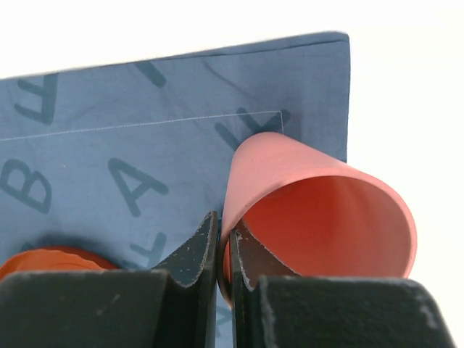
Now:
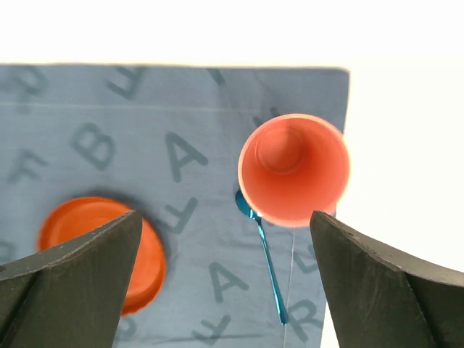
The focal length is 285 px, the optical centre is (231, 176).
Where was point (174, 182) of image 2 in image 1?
[133, 217]
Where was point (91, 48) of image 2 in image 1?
out of view
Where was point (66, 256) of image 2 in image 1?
on the gripper
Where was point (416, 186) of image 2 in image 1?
[458, 188]
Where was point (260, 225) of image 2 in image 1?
hidden
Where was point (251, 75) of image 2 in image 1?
[201, 66]
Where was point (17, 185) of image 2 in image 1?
out of view
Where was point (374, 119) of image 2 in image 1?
[391, 104]
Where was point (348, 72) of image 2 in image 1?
[346, 38]
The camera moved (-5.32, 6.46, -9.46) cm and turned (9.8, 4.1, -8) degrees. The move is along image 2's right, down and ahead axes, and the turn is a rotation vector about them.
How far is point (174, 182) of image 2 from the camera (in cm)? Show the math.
Same point in image 1: (133, 217)
Lens distortion: small
Without the rotation = (133, 217) rotated by (-9.8, -4.1, 8) degrees = (97, 254)
Disparity in x = 97 - 174 = -77 px
Pixels from centre = 97 - 231 = -134 px
Depth = (focal length · move right - pixels from centre · move ahead) / disparity = (285 · (-5.32) - (-134) · (-9.46)) / (-77) = (-1516.2 - 1267.64) / (-77) = -2783.84 / (-77) = 36.2 cm
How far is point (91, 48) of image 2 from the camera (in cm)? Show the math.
Same point in image 1: out of view, so can't triangulate
Estimated depth ≈ 33.5 cm
